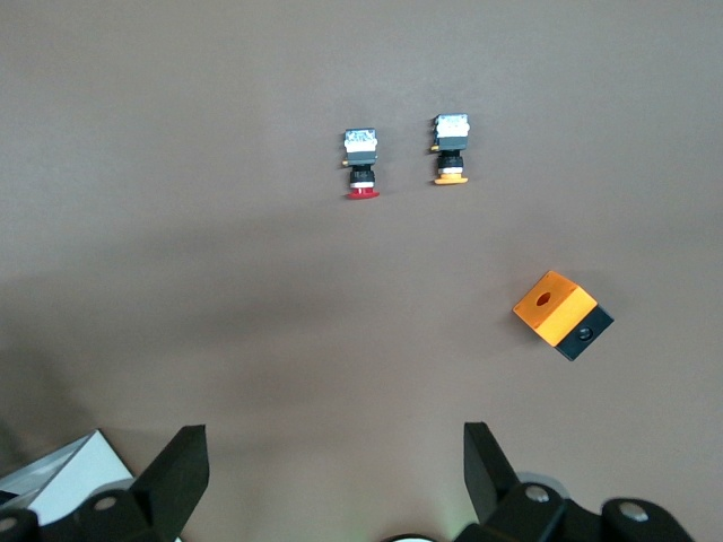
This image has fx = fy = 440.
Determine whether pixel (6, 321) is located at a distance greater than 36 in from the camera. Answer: no
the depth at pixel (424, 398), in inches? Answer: Pixel (424, 398) sits about 23.9 in away.
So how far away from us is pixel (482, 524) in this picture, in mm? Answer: Roughly 89 mm from the viewpoint.
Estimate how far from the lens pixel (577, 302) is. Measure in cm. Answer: It's 49.9 cm away.
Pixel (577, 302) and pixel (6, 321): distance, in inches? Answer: Best guess: 27.8 in.
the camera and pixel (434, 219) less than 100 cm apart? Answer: yes
